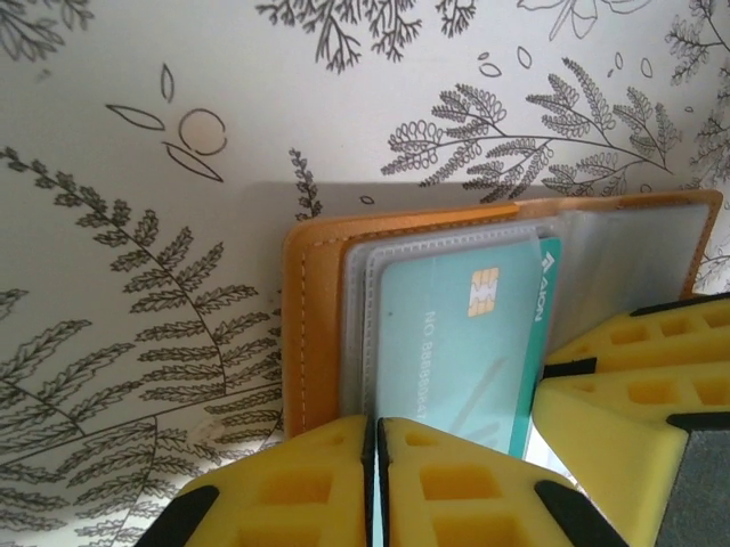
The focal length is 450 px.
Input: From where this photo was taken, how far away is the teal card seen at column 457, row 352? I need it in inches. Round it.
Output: approx. 4 inches
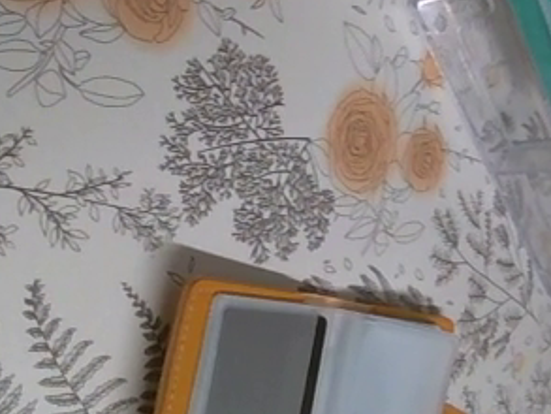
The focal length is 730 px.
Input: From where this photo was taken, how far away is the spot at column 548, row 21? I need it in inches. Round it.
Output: approx. 12 inches
